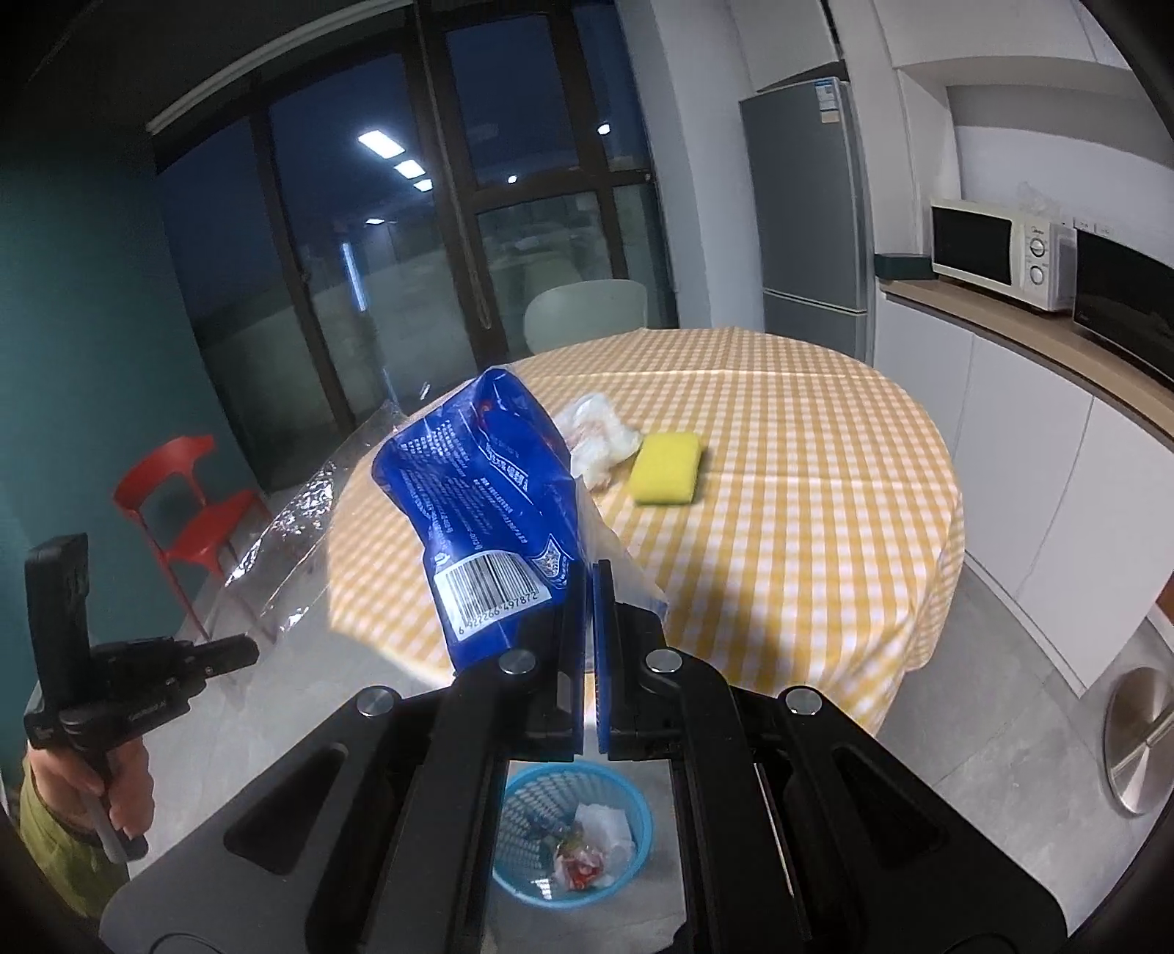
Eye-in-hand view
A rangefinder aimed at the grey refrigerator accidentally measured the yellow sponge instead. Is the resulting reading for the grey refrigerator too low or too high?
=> too low
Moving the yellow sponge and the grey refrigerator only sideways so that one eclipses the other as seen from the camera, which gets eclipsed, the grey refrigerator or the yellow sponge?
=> the grey refrigerator
